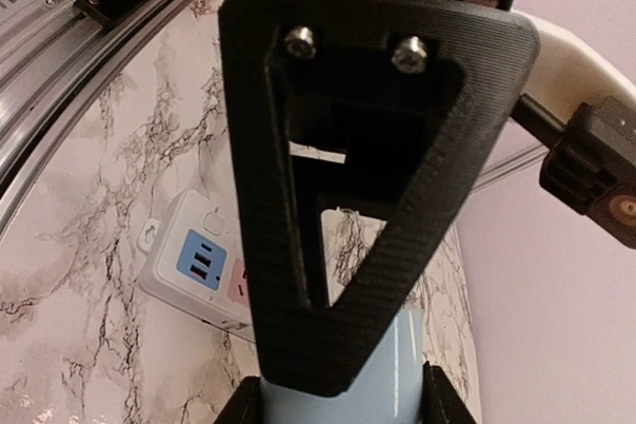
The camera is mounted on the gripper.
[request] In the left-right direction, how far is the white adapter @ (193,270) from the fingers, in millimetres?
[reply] left: 90
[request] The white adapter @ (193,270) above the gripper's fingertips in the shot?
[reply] yes
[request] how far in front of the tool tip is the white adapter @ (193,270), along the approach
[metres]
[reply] 0.13
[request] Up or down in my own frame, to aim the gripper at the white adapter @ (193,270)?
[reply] down
